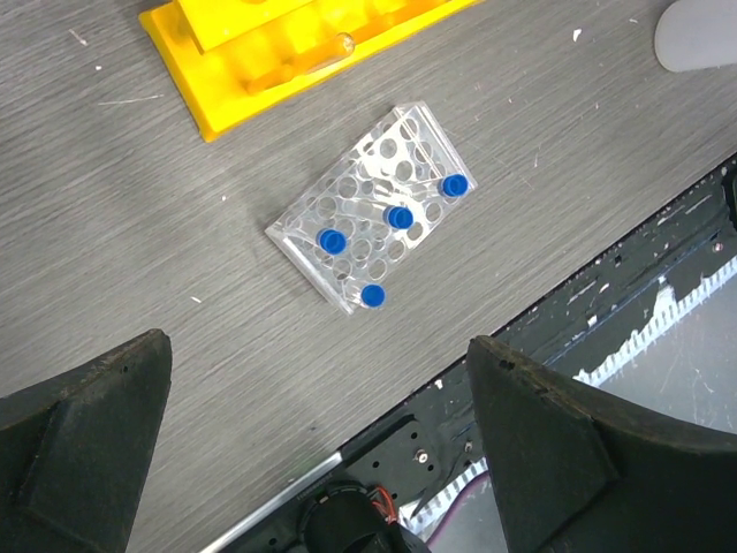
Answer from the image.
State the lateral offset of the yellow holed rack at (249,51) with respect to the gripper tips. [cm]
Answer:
Left by 4.3 cm.
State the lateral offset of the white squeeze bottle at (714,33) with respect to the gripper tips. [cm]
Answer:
Right by 31.2 cm.
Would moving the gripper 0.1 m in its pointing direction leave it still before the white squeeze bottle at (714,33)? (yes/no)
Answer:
Yes.
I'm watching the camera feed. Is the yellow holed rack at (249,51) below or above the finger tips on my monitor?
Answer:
Above.
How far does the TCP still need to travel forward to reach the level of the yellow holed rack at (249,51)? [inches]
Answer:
8.3 in.
